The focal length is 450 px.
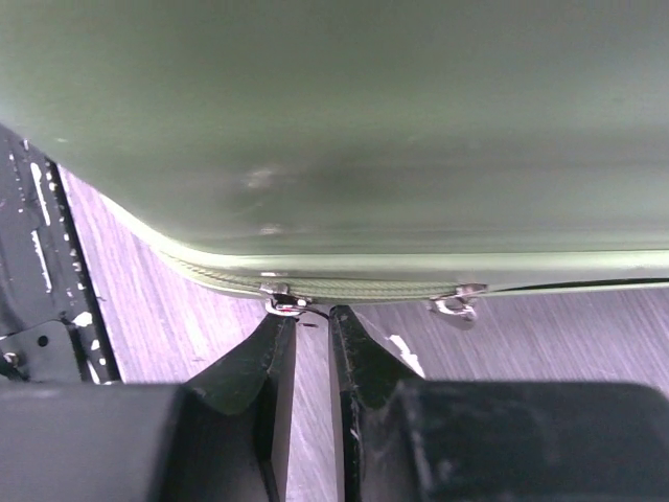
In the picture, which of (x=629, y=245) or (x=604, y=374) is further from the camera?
(x=604, y=374)

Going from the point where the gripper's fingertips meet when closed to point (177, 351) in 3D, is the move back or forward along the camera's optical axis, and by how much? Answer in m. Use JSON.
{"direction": "forward", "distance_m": 0.096}

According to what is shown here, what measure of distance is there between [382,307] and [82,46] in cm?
21.8

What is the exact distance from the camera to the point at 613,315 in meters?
0.249

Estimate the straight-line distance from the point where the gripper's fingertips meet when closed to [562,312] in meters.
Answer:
0.167

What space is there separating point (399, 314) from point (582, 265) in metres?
0.148

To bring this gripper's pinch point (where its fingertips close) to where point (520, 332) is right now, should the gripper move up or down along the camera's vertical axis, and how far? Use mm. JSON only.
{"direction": "down", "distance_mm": 24}

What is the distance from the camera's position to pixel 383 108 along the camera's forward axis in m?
0.053

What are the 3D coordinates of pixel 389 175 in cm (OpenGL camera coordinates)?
(0.8, 1.1, -6.7)

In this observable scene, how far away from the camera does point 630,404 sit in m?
0.033

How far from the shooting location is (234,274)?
112 mm

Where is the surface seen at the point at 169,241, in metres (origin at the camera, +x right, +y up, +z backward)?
(-0.037, 0.002, -0.101)

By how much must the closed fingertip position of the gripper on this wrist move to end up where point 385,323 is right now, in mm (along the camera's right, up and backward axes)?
(36, -20, -99)

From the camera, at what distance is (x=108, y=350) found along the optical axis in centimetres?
24.5

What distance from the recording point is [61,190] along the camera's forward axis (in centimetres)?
26.5

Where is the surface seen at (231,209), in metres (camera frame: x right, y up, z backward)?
(-0.018, 0.007, -0.079)

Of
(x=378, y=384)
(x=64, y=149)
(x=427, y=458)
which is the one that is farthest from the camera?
(x=378, y=384)

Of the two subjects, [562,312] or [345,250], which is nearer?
[345,250]

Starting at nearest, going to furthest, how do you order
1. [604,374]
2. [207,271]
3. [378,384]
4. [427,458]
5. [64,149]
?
[427,458] < [64,149] < [378,384] < [207,271] < [604,374]

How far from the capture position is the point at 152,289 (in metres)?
0.252

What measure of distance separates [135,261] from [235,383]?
0.657 feet

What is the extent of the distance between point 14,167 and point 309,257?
10.05 inches

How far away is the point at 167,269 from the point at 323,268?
0.576 feet

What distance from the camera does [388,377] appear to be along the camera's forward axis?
8.5cm

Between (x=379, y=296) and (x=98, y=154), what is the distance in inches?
3.07

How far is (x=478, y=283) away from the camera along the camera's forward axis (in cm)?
11.6

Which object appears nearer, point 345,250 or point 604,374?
point 345,250
